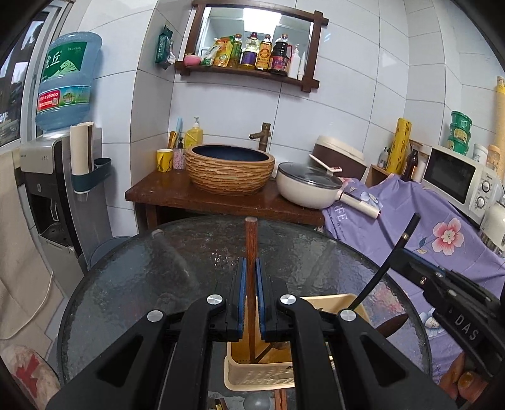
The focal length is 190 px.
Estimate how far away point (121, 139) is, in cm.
60.6
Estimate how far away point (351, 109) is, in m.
0.94
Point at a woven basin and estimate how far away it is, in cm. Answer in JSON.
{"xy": [225, 170], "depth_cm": 65.9}
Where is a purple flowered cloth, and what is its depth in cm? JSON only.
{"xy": [400, 202], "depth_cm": 76.4}
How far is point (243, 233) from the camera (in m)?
0.55
